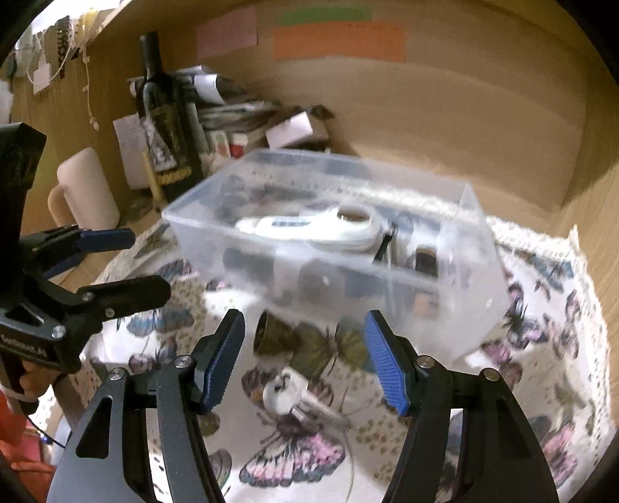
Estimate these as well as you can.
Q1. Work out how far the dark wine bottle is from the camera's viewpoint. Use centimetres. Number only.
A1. 24.2

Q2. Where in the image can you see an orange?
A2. no orange in view

